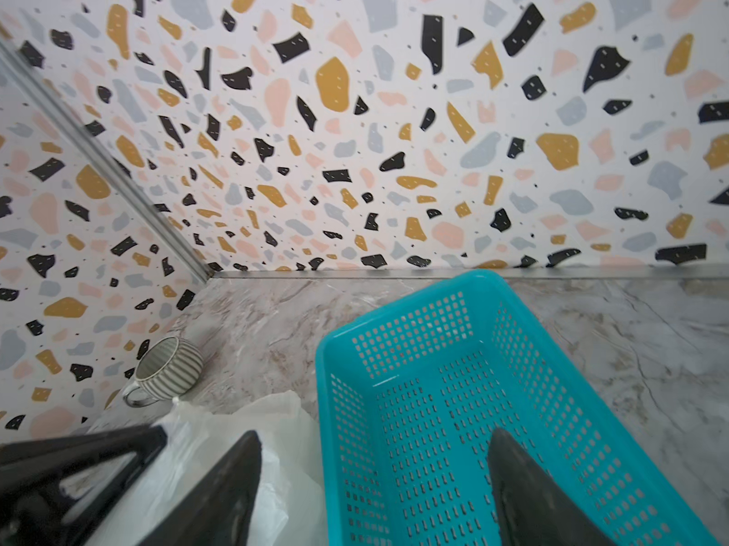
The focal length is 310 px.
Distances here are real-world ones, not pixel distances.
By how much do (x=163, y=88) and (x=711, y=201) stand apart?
0.83 m

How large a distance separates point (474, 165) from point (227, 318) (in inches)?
23.44

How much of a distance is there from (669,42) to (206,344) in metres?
0.83

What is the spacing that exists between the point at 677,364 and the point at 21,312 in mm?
1042

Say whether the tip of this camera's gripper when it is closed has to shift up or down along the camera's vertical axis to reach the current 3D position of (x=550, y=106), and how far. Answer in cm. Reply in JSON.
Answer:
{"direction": "up", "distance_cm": 24.3}

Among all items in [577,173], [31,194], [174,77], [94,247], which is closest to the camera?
[577,173]

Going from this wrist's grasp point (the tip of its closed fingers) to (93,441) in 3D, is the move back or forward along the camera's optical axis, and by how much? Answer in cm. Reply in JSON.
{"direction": "forward", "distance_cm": 9.7}

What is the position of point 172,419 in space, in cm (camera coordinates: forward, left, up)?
(21.5, 13.1, -9.4)

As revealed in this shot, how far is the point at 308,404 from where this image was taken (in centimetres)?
48.6

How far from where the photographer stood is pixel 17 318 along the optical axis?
593 mm

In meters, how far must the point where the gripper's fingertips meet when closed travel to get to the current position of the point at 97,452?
0.19

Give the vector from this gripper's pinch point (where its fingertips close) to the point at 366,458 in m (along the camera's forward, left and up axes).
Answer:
(0.269, 0.000, -0.156)

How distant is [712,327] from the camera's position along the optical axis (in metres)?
0.36

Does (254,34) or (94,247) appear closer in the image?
(254,34)

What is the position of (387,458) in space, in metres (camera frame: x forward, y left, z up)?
(0.386, -0.029, -0.218)

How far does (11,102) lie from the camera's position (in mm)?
583

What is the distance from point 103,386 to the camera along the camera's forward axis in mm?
703

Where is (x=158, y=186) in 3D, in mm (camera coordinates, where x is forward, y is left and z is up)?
(716, 470, 186)

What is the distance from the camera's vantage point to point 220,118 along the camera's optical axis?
1.768 feet

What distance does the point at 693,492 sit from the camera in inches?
10.89

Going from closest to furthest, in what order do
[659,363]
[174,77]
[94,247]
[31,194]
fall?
[659,363]
[174,77]
[31,194]
[94,247]

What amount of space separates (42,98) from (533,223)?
92.5 cm

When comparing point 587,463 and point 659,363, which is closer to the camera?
point 587,463

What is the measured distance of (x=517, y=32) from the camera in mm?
334

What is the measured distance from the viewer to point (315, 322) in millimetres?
602

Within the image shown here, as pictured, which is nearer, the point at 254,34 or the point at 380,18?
the point at 380,18

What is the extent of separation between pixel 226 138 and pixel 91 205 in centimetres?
37.4
